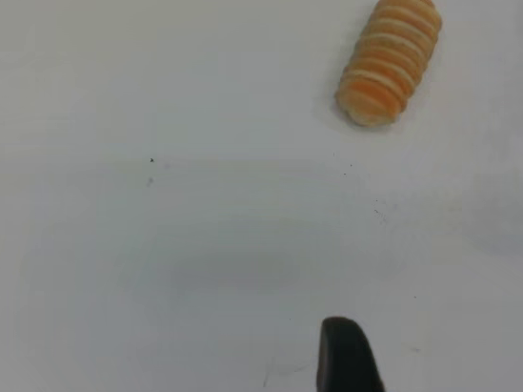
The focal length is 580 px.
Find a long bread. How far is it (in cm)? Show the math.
Position in the image: (389, 57)
Edge pixels: (355, 43), (423, 74)
Apparent span = sqrt((423 - 355)**2 + (74 - 43)**2) = 75 px
True span ~ 6.5 cm
Distance = focal length * true span / apparent span = 580 * 6.5 / 75 = 50.3 cm
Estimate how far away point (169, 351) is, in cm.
43.6
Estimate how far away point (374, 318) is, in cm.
44.1
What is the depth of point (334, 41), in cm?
56.2
